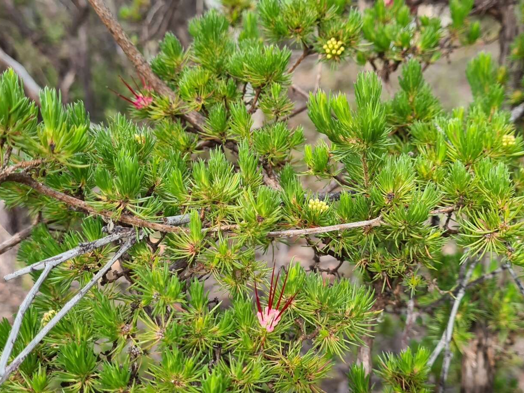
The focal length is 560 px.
Q: how far away is the bare dry stick at (x=67, y=255) from the brown stem at (x=90, y=208)
A: 0.018 meters
Q: what is distance between the point at (x=235, y=252) and the point at (x=133, y=303)
A: 0.044 meters
Q: Please tell me the depth of the brown stem at (x=90, y=208) as seen from the camera.
A: 0.199 meters
Q: the depth at the bare dry stick at (x=67, y=255)?
A: 0.196 meters
Q: Guess how far the point at (x=335, y=323) is from the lens.
A: 0.212 meters
Q: How far off is the point at (x=481, y=219) from the point at (x=335, y=323)?
A: 0.070 meters
